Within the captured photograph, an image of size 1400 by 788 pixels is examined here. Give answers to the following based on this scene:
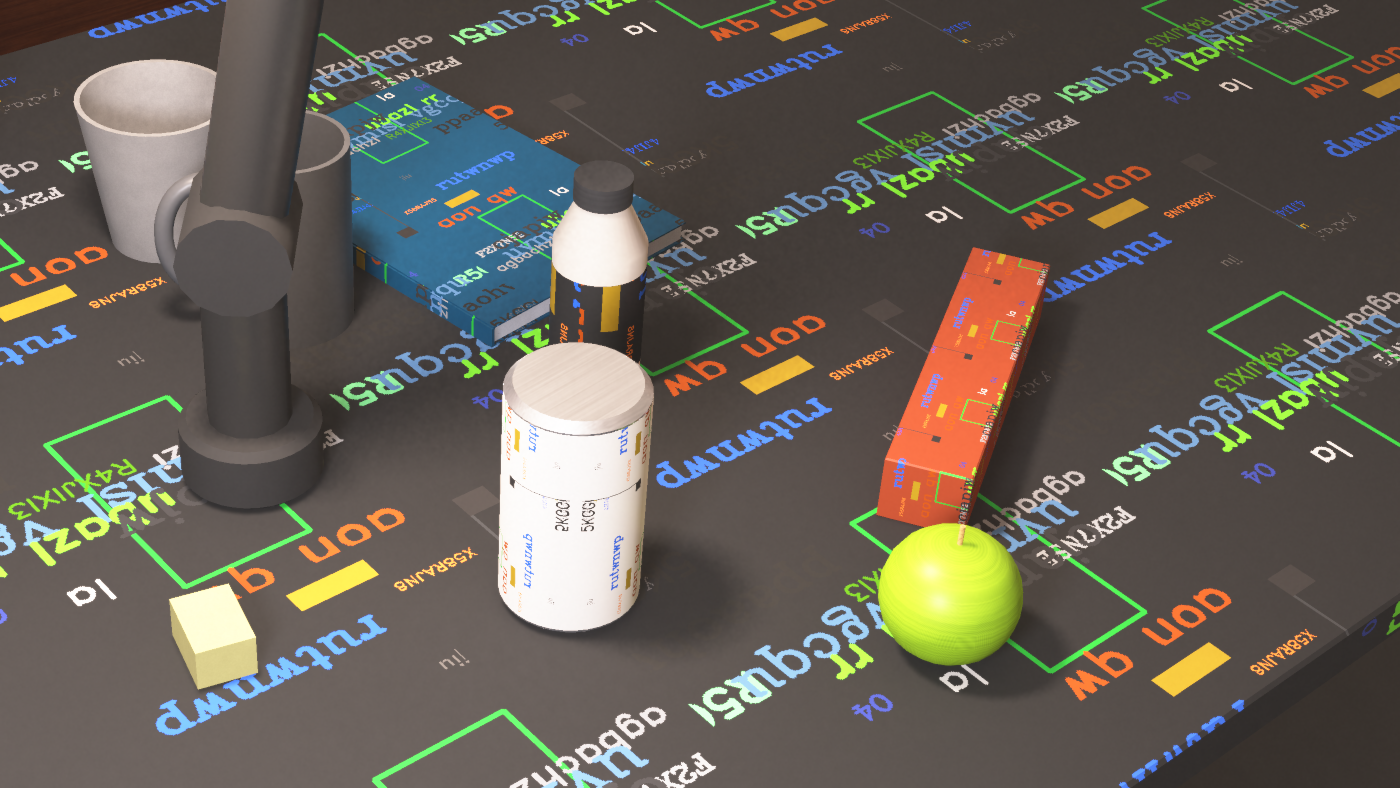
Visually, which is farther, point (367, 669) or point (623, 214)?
point (623, 214)

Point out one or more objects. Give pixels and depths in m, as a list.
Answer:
- can (573,485): 0.977 m
- cup (144,158): 1.196 m

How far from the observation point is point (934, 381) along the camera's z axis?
3.771 ft

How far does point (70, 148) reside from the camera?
4.391 ft

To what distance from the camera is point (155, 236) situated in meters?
1.161

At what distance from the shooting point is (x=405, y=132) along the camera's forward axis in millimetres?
1356

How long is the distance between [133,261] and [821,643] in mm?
464

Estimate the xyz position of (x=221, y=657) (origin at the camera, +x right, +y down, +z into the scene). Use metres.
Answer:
(-0.209, 0.115, 0.983)

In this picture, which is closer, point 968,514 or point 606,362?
point 606,362

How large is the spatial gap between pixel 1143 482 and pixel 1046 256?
0.689ft

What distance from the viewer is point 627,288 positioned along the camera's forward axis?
1.137m

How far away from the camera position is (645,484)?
100.9 cm

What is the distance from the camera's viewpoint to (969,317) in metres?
1.198

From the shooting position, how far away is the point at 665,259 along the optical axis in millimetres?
1289

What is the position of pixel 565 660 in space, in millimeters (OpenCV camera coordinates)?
(-61, 120, 1019)

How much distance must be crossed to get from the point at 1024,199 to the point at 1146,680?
0.418m

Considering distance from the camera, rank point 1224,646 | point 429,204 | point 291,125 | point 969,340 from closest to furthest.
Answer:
point 291,125, point 1224,646, point 969,340, point 429,204

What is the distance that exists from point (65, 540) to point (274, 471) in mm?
102
